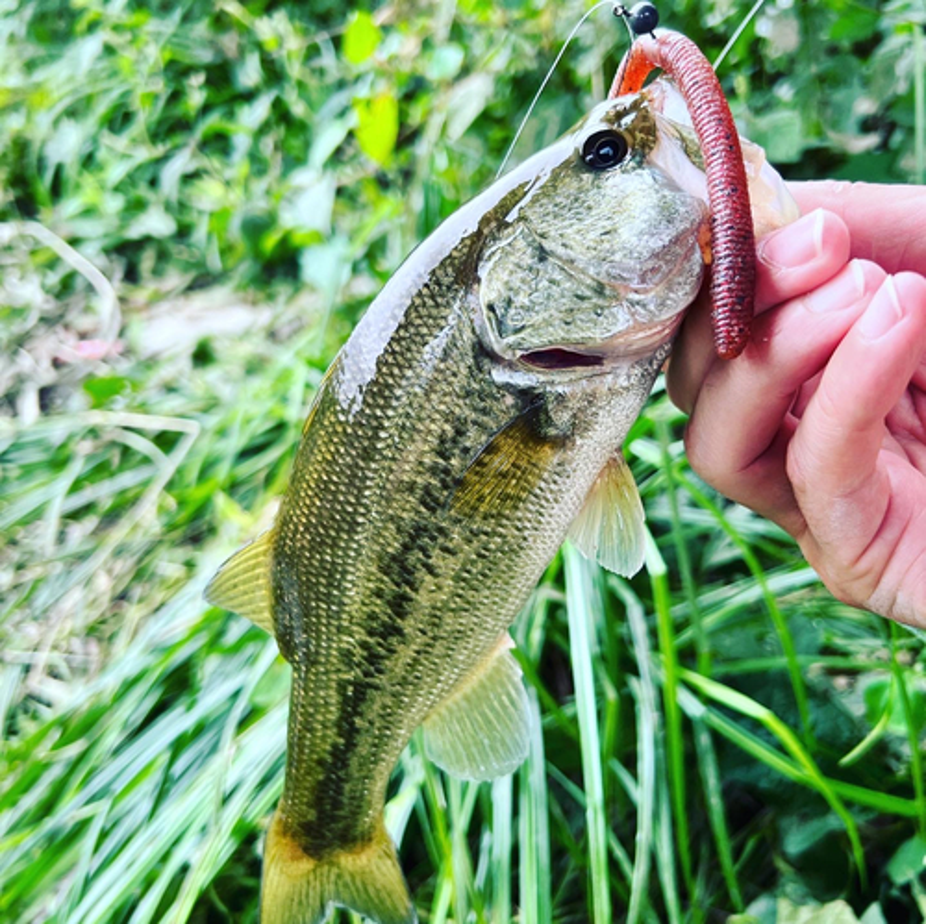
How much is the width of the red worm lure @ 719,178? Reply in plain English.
It measures about 0.008 meters.
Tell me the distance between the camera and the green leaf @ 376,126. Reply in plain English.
It's roughly 0.623 meters from the lens.
